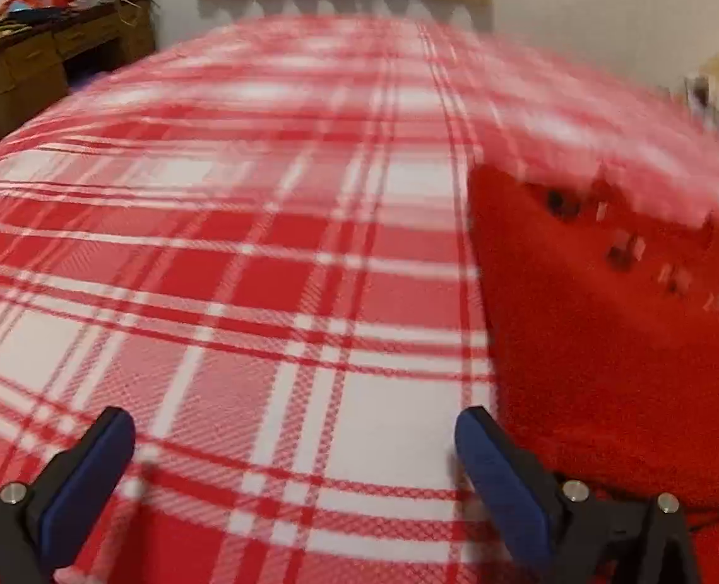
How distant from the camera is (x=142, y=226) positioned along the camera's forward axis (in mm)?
198

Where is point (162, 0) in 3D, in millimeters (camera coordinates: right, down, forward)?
(-1044, -1728, 1541)

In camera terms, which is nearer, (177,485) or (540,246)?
(177,485)

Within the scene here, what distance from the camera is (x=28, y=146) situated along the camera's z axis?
273mm

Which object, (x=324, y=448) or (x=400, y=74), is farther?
(x=400, y=74)

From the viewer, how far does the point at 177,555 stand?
8.8 centimetres

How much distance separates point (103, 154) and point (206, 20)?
2.097m

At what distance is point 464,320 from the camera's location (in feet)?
0.541

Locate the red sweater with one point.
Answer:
(638, 361)

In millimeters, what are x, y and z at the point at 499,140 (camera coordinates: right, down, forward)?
(126, -130, 304)

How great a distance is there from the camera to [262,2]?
1595 mm

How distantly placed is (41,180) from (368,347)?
0.296m

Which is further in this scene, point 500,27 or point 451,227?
point 500,27

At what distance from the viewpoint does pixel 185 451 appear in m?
0.114

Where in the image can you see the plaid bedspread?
(190, 273)

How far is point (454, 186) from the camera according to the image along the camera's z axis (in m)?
0.242

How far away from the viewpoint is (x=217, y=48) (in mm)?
577

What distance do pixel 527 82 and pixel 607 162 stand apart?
28.5 centimetres

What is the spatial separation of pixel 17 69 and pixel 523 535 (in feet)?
5.872
